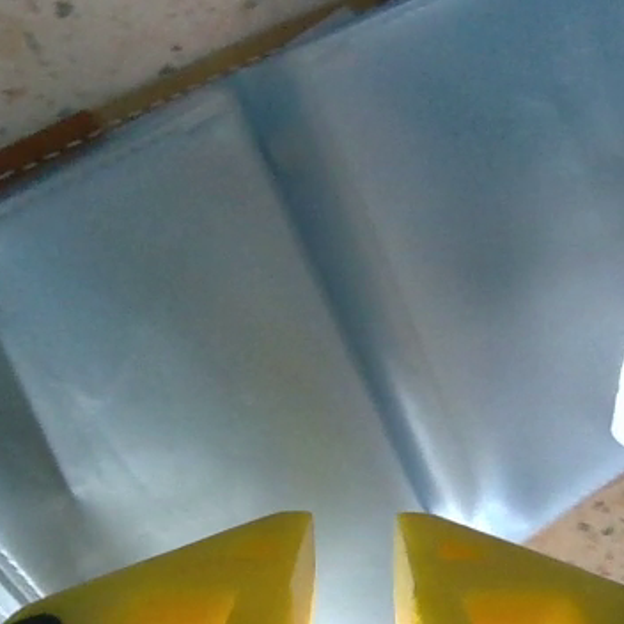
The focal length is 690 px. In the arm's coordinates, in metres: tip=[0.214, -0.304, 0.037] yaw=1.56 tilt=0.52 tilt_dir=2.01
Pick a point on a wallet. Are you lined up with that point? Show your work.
Wallet: pixel (327, 275)
Going straight down, the gripper lands at: (290, 471)
Gap right in the image ≈ 0.001 m
Gap up in the image ≈ 0.035 m
Image right, in the arm's axes = (cos(yaw), sin(yaw)) = (cos(1.56), sin(1.56)) = (0.011, 1.000)
Image up, in the arm's axes = (-sin(yaw), cos(yaw)) = (-1.000, 0.011)
Move = gap right * image right + gap up * image up = 0.001 * (0.011, 1.000) + 0.035 * (-1.000, 0.011) = (-0.035, 0.001) m
Goal = tip + move = (0.214, -0.304) + (-0.035, 0.001) = (0.179, -0.303) m
Length of the move = sqrt((-0.035)^2 + 0.001^2) = 0.035 m
Lined up (within 0.02 m)? 0.035 >= 0.02, so no
